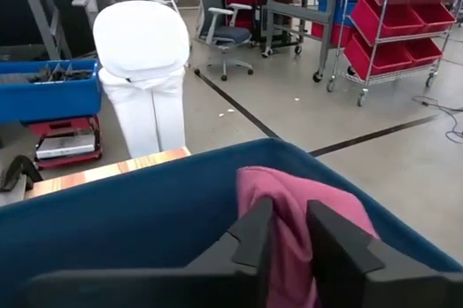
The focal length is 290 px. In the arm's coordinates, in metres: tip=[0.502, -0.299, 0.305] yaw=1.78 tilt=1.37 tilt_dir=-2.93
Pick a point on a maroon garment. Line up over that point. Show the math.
Maroon garment: pixel (289, 189)
Spot straight below the gripper: (290, 209)
Error right in the picture ≈ -0.001 m
Error up in the picture ≈ 0.004 m
Picture right, in the arm's axes = (cos(yaw), sin(yaw)) = (cos(1.78), sin(1.78)) = (-0.208, 0.978)
Picture up, in the arm's axes = (-sin(yaw), cos(yaw)) = (-0.978, -0.208)
Move = error right × picture right + error up × picture up = -0.001 × (-0.208, 0.978) + 0.004 × (-0.978, -0.208) = (-0.004, -0.002) m
Target = tip + move = (0.502, -0.299) + (-0.004, -0.002) = (0.498, -0.301) m
Length of the move = √((-0.004)² + (-0.002)²) = 0.004 m
Lined up before moving (within 0.02 m)? 0.004 < 0.02, so yes
